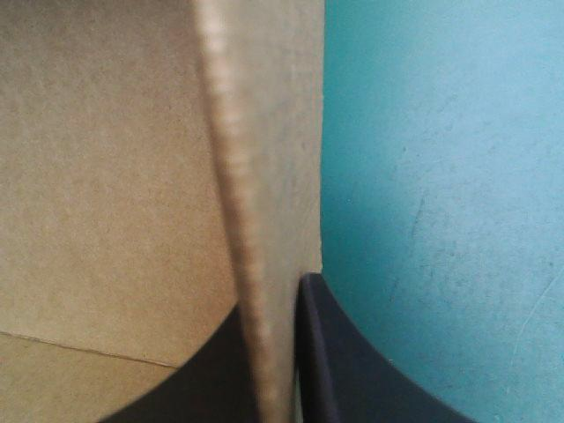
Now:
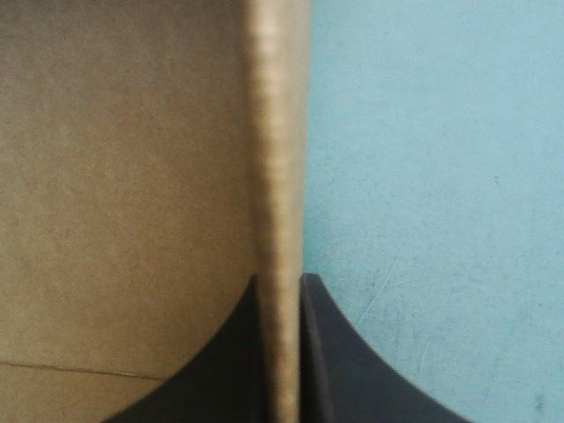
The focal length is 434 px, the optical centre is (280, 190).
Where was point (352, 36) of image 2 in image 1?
out of view
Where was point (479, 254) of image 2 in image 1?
out of view
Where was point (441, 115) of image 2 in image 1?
out of view
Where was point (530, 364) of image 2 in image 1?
out of view
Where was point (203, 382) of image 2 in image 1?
on the gripper
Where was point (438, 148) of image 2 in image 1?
out of view
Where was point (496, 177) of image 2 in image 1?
out of view
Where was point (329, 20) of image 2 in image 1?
out of view
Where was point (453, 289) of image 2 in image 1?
out of view
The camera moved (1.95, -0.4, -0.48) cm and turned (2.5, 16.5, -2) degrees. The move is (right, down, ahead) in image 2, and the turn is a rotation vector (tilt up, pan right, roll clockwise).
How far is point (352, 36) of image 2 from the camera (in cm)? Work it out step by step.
Match in image 1: out of view, so can't triangulate
Estimated depth ≈ 37.3 cm
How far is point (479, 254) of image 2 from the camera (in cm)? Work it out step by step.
Match in image 1: out of view, so can't triangulate
Estimated depth ≈ 30.5 cm
